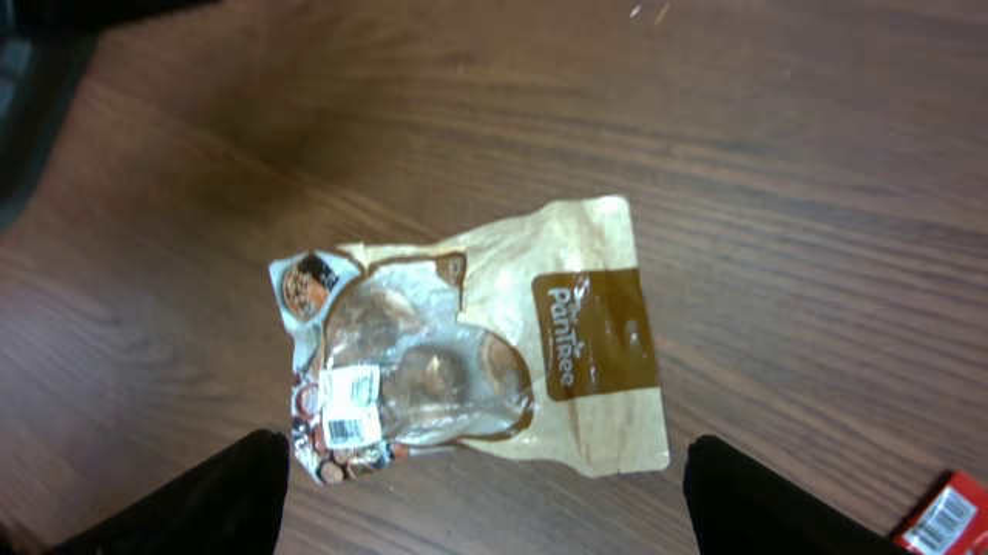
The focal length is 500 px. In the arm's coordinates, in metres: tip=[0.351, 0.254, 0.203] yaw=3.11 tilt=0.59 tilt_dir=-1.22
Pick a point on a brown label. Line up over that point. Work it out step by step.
Brown label: at (598, 349)
Spot straight below the gripper: (575, 375)
Gap right in the picture ≈ 0.013 m
Gap up in the picture ≈ 0.014 m
Picture right, in the arm's axes = (cos(yaw), sin(yaw)) = (cos(3.11), sin(3.11)) = (-1.000, 0.032)
Picture up, in the arm's axes = (-sin(yaw), cos(yaw)) = (-0.032, -1.000)
Move = gap right × picture right + gap up × picture up = 0.013 × (-1.000, 0.032) + 0.014 × (-0.032, -1.000) = (-0.013, -0.014) m
Goal = tip + move = (0.351, 0.254) + (-0.013, -0.014) = (0.338, 0.240) m
Length of the move = √((-0.013)² + (-0.014)²) = 0.019 m
Lined up before the move (within 0.02 m)? 0.019 < 0.02, so yes
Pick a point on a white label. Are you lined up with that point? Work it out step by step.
White label: at (351, 383)
Spot straight below the gripper: (575, 375)
Gap right in the picture ≈ -0.133 m
Gap up in the picture ≈ -0.007 m
Picture right, in the arm's axes = (cos(yaw), sin(yaw)) = (cos(3.11), sin(3.11)) = (-1.000, 0.032)
Picture up, in the arm's axes = (-sin(yaw), cos(yaw)) = (-0.032, -1.000)
Move = gap right × picture right + gap up × picture up = -0.133 × (-1.000, 0.032) + (-0.007) × (-0.032, -1.000) = (0.133, 0.003) m
Goal = tip + move = (0.351, 0.254) + (0.133, 0.003) = (0.484, 0.257) m
Length of the move = √(0.133² + 0.003²) = 0.133 m
Lined up (within 0.02 m)? 0.133 ≥ 0.02, so no
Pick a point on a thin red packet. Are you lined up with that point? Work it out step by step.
Thin red packet: at (945, 529)
Spot straight below the gripper: (575, 375)
Gap right in the picture ≈ 0.174 m
Gap up in the picture ≈ -0.070 m
Picture right, in the arm's axes = (cos(yaw), sin(yaw)) = (cos(3.11), sin(3.11)) = (-1.000, 0.032)
Picture up, in the arm's axes = (-sin(yaw), cos(yaw)) = (-0.032, -1.000)
Move = gap right × picture right + gap up × picture up = 0.174 × (-1.000, 0.032) + (-0.070) × (-0.032, -1.000) = (-0.172, 0.076) m
Goal = tip + move = (0.351, 0.254) + (-0.172, 0.076) = (0.179, 0.330) m
Length of the move = √((-0.172)² + 0.076²) = 0.188 m
Lined up (within 0.02 m)? 0.188 ≥ 0.02, so no
